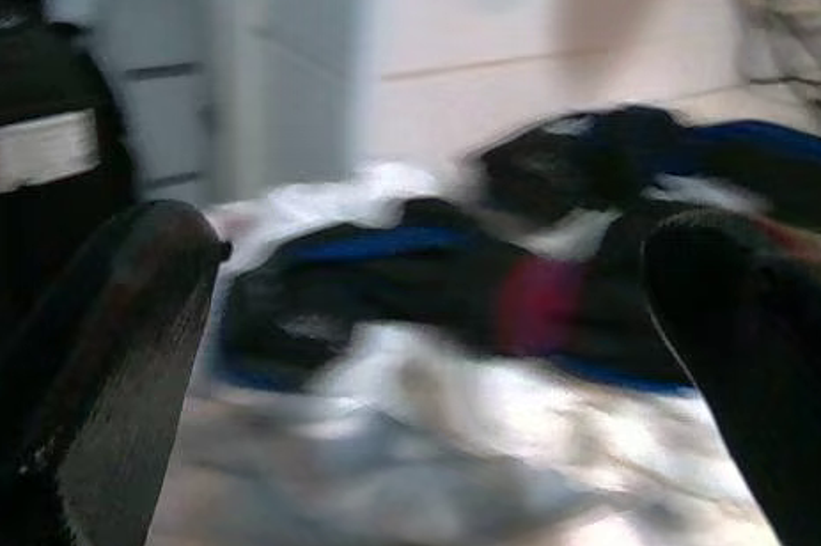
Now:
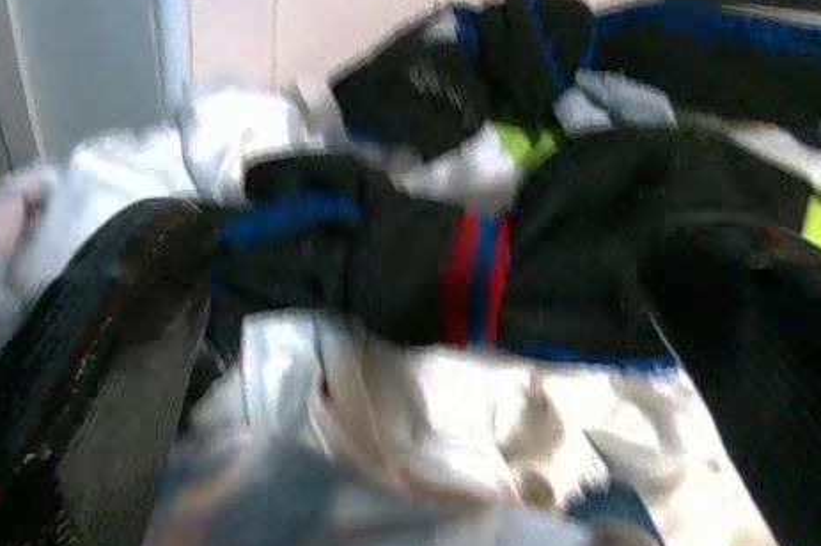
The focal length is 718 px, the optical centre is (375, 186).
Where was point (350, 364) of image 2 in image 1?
[435, 363]
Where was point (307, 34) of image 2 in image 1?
[469, 131]
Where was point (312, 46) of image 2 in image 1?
[473, 142]
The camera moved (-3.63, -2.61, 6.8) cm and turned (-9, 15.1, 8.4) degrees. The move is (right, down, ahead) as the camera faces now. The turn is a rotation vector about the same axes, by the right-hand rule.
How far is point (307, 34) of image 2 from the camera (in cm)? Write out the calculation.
Match in image 1: (469, 131)
Lens distortion: small
Corrected for the turn = (469, 131) rotated by (9, -15.1, -8.4) degrees = (261, 15)
Parallax in x = 261 - 307 = -46 px
Pixels from centre = 261 - 375 = -114 px
Depth = (focal length · move right - pixels from centre · move ahead) / parallax = (718 · (-3.63) - (-114) · 6.8) / (-46) = (-2606.34 - (-775.2)) / (-46) = -1831.14 / (-46) = 39.8 cm
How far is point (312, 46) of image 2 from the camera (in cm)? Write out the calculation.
Match in image 1: (473, 142)
Lens distortion: small
Corrected for the turn = (473, 142) rotated by (9, -15.1, -8.4) degrees = (267, 26)
Parallax in x = 267 - 312 = -45 px
Pixels from centre = 267 - 375 = -108 px
Depth = (focal length · move right - pixels from centre · move ahead) / parallax = (718 · (-3.63) - (-108) · 6.8) / (-45) = (-2606.34 - (-734.4)) / (-45) = -1871.94 / (-45) = 41.6 cm
